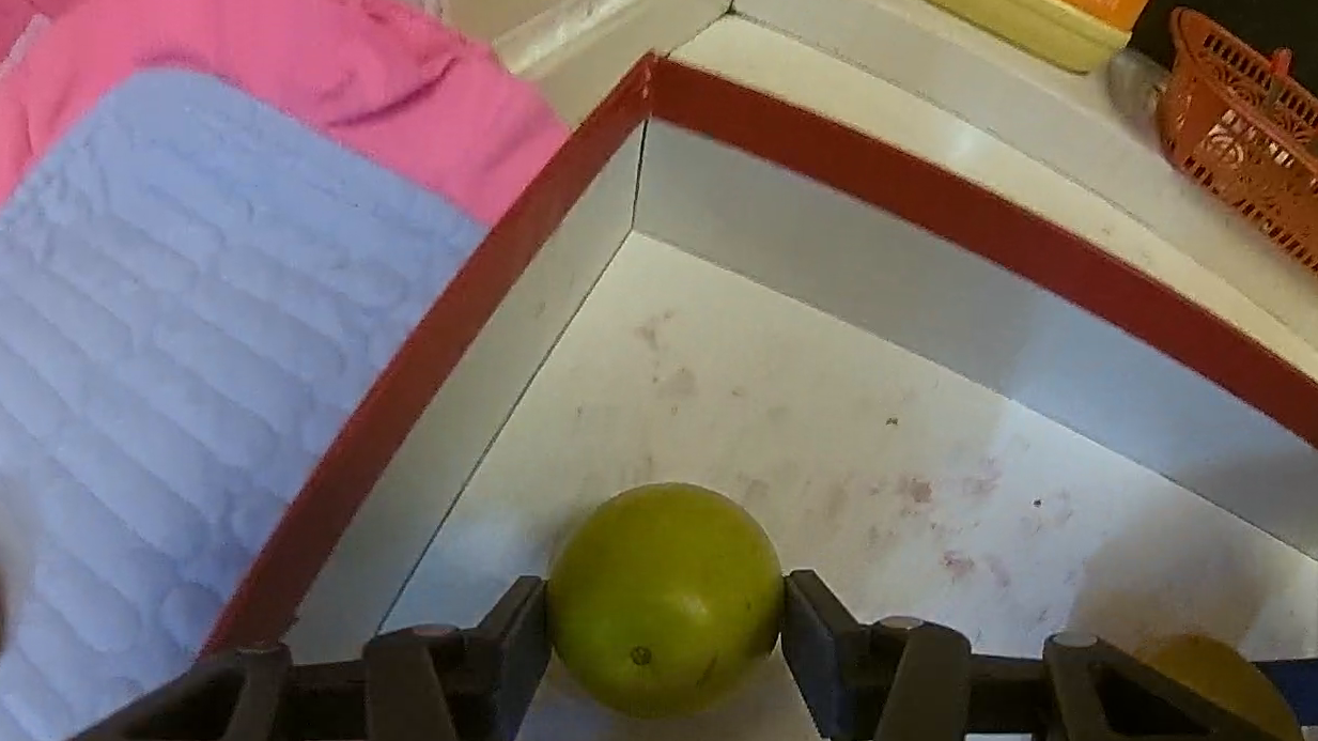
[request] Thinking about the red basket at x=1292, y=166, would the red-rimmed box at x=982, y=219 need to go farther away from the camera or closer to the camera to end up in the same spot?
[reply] Farther
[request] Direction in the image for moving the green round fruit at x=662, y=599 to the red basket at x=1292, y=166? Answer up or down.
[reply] Up
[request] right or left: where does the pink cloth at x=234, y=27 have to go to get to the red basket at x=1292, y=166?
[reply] Right
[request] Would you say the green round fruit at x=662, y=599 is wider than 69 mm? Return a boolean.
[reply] False
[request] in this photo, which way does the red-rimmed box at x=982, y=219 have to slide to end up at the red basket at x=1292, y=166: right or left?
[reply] Right
